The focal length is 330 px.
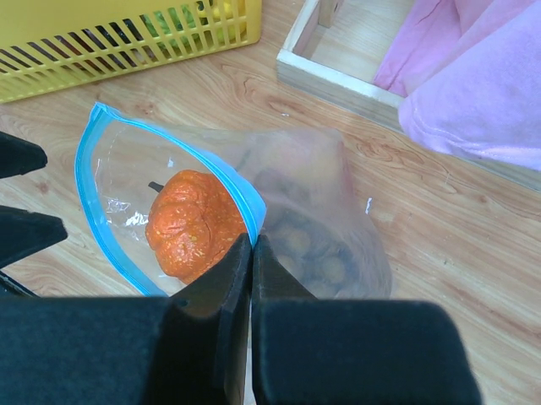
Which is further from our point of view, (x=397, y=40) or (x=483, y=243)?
(x=397, y=40)

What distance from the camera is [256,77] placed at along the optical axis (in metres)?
0.434

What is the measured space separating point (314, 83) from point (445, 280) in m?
0.276

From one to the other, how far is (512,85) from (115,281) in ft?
1.377

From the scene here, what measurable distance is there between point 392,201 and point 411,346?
0.388 metres

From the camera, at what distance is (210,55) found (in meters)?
0.444

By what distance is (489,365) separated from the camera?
357 mm

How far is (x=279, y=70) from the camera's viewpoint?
0.401m

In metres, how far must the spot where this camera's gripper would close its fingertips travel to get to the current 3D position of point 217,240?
0.055

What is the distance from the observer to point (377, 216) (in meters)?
0.392

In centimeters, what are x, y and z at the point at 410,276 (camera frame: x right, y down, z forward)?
(16.5, 8.8, 37.8)

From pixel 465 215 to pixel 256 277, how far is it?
1.229 feet

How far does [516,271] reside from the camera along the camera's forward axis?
371 mm

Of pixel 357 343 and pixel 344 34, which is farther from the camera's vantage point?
pixel 344 34

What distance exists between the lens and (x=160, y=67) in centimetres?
44.6

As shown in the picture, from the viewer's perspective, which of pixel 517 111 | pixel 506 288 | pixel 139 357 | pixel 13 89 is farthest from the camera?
pixel 13 89

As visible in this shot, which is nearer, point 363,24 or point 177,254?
point 177,254

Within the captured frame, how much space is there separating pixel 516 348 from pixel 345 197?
249 millimetres

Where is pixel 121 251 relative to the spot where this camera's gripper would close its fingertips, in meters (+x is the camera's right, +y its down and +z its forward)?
(-0.096, 0.016, 0.080)

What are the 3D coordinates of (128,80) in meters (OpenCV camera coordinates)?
(-0.190, -0.164, 0.446)

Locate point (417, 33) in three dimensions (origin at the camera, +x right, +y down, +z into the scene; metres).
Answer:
(0.191, -0.215, 0.418)

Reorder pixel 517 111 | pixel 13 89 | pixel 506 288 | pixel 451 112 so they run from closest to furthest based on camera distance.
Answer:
1. pixel 517 111
2. pixel 451 112
3. pixel 506 288
4. pixel 13 89

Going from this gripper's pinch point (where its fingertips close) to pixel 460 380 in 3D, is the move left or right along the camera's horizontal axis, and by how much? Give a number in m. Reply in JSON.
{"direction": "right", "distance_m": 0.023}

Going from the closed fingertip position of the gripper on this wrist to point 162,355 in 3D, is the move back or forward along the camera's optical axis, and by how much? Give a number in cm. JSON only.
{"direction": "back", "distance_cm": 11.6}

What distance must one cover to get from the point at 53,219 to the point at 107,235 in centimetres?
8.6

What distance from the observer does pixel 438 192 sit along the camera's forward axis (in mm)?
392

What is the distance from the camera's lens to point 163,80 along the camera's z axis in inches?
17.41
